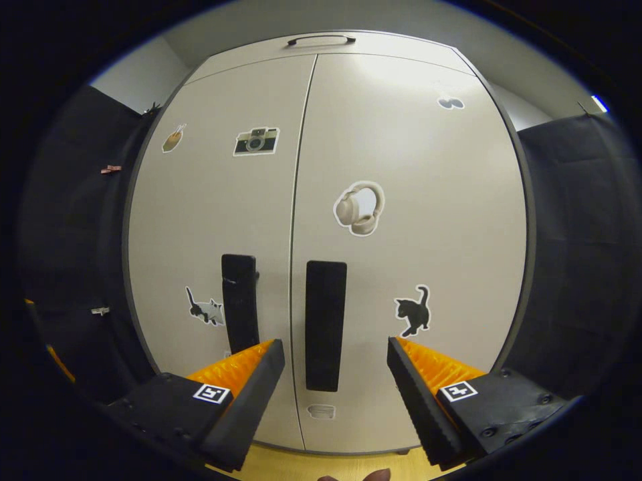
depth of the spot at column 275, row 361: 12.6 centimetres
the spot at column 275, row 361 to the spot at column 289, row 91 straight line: 30.6 centimetres
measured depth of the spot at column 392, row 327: 17.7 centimetres
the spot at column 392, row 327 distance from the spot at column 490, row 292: 11.2 centimetres
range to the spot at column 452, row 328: 16.9 centimetres
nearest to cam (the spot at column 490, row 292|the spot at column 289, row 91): the spot at column 490, row 292
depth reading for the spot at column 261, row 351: 12.5 centimetres
